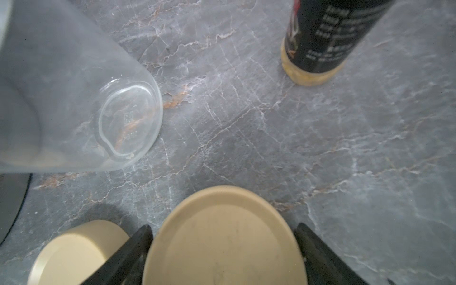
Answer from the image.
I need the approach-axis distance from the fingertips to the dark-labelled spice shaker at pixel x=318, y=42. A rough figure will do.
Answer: 1in
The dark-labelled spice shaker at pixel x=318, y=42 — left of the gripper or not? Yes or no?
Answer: no
